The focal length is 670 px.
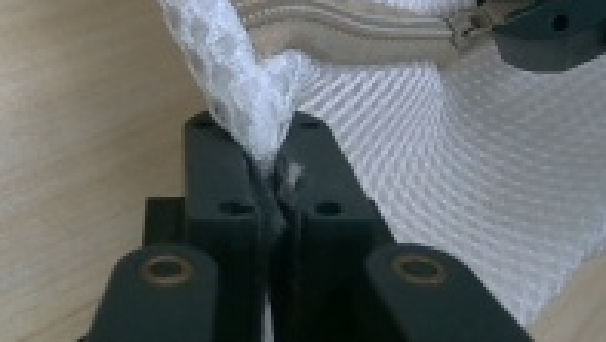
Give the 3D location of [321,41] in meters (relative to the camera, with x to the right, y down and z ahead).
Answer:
(0.003, -0.024, 0.124)

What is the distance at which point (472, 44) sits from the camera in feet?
0.523

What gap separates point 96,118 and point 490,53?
0.325ft

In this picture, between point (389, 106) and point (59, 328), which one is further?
point (389, 106)

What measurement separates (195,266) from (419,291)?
0.022 metres

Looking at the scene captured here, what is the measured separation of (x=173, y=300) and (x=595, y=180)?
0.151m

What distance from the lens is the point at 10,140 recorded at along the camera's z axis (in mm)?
115

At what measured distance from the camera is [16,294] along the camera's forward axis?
10.9 cm

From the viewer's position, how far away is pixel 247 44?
97mm

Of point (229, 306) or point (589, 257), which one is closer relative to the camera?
point (229, 306)

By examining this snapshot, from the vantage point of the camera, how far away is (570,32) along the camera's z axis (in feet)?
0.454

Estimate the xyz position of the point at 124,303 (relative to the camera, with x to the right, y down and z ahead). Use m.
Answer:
(-0.017, 0.013, 0.063)

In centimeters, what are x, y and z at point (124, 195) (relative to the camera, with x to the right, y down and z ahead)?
(-3.4, 0.5, 12.5)

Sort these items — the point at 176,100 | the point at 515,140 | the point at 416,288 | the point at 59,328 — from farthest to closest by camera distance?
the point at 515,140 → the point at 176,100 → the point at 59,328 → the point at 416,288

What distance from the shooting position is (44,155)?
118 mm

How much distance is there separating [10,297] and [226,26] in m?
0.059

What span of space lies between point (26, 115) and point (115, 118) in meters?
0.017

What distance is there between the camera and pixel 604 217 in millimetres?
189

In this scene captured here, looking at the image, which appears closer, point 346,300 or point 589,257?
point 346,300

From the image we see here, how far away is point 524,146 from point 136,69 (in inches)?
3.89

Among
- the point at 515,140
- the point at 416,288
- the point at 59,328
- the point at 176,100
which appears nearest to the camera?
the point at 416,288

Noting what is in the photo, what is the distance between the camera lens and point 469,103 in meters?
0.168

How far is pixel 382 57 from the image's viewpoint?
0.462ft
